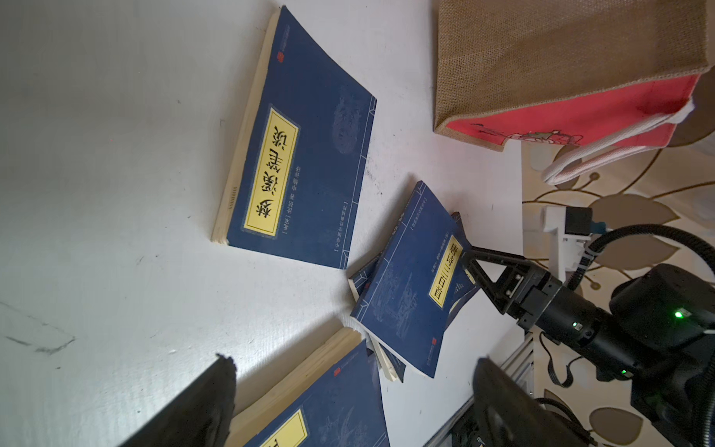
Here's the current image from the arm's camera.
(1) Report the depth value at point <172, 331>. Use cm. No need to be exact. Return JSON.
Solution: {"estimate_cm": 18}
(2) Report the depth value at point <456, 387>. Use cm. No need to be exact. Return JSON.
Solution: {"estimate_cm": 43}
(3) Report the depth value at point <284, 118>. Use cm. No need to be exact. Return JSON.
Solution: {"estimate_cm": 22}
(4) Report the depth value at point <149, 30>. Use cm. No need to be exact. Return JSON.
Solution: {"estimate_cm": 17}
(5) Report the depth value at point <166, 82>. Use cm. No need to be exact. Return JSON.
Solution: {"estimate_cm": 18}
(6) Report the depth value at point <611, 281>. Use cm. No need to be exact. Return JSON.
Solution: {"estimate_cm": 57}
